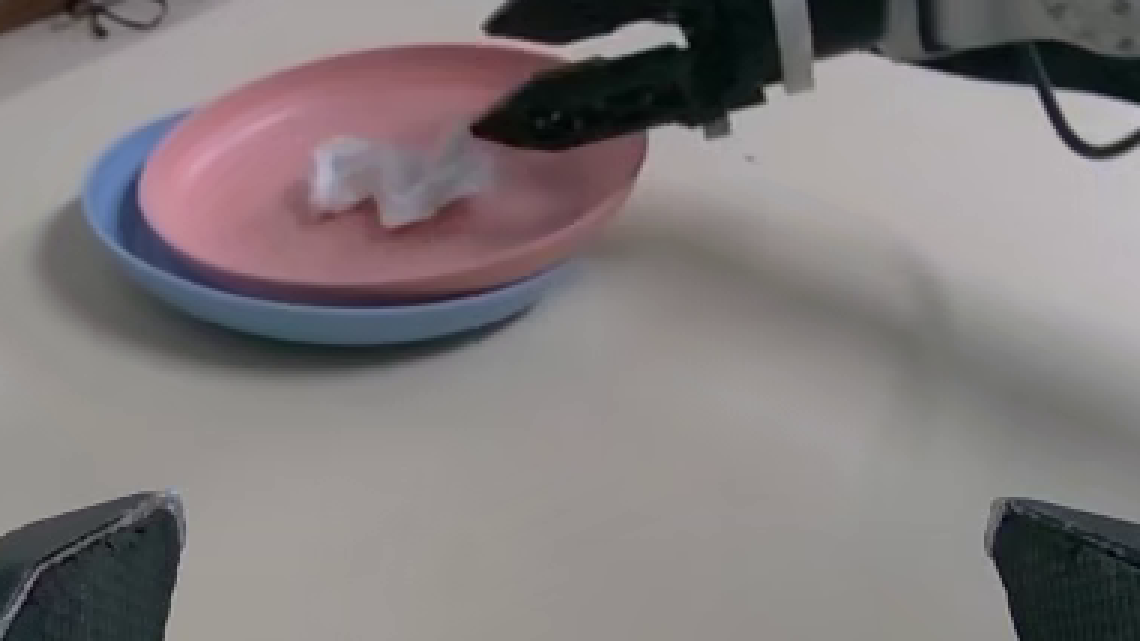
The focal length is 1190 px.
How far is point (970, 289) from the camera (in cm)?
45.1
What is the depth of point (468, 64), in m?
0.510
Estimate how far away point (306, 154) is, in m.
0.491
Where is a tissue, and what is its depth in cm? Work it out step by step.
Pixel: (387, 175)
Edges: (308, 189), (496, 171)
Apparent span = sqrt((496 - 308)^2 + (189 - 171)^2) = 189 px
Actual span: about 7.6 cm
Distance = focal length * actual span / apparent span = 1190 * 7.6 / 189 = 47.9 cm
